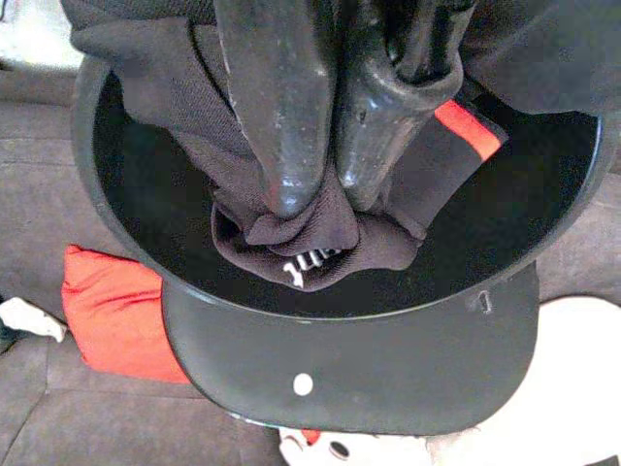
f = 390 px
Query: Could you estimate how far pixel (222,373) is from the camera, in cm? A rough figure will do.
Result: Maybe 38 cm.
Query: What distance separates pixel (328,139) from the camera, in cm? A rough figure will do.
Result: The camera is 7 cm from pixel (328,139).
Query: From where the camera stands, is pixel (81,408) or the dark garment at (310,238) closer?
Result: It's the dark garment at (310,238).
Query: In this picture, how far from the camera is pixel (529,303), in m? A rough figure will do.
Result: The depth is 0.43 m.
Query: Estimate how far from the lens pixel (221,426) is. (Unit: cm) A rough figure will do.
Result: It's roughly 83 cm from the lens.
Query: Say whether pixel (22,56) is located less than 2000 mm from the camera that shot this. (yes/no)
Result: yes
